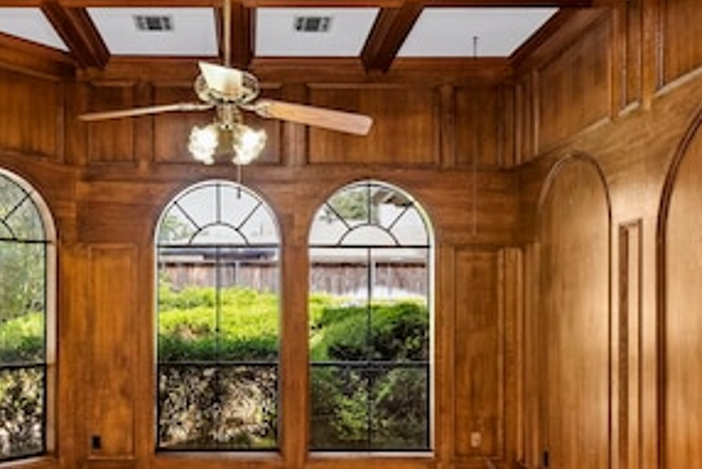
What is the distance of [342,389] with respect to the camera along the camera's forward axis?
6.22 m

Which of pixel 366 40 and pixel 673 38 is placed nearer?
pixel 673 38

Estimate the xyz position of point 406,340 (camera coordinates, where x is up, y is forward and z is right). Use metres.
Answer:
(-1.01, 6.47, 0.47)

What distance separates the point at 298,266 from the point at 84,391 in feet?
7.02

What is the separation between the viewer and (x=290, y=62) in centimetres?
596

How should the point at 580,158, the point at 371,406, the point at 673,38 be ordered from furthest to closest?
the point at 371,406 → the point at 580,158 → the point at 673,38

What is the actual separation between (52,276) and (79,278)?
0.75ft

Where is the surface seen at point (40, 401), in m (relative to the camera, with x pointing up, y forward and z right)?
(-1.43, 5.38, -2.68)

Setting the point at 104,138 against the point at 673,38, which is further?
the point at 104,138

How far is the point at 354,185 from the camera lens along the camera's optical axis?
610 cm

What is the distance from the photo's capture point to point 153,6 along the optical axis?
14.8 feet

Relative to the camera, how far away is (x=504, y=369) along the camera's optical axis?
605 cm

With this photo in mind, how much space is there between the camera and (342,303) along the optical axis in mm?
6272

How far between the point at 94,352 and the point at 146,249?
1.00 meters

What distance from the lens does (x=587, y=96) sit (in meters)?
5.20

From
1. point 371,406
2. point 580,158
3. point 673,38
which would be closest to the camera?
point 673,38

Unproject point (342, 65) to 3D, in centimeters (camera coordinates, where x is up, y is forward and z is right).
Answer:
(142, 602, -13)

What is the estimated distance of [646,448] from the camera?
420cm

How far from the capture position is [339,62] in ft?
19.7

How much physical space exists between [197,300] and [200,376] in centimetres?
70

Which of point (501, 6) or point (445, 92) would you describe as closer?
point (501, 6)

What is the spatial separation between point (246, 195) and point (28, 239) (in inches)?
75.8

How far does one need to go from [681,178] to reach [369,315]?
2.98 m
